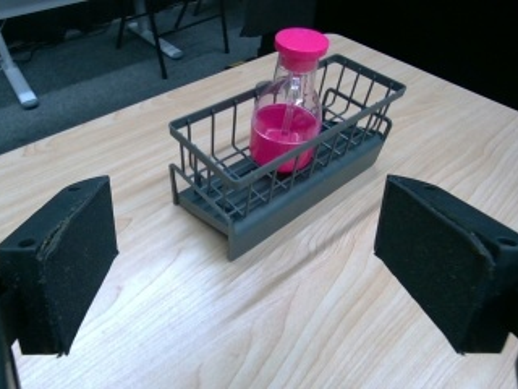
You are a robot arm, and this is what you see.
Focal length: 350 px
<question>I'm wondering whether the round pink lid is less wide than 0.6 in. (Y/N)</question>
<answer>N.</answer>
